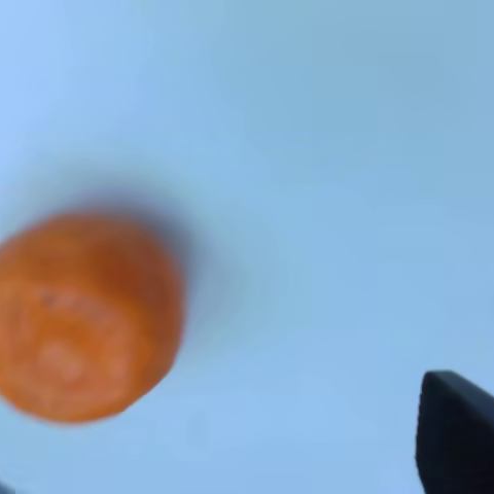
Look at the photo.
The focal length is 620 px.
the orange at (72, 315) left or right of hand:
left
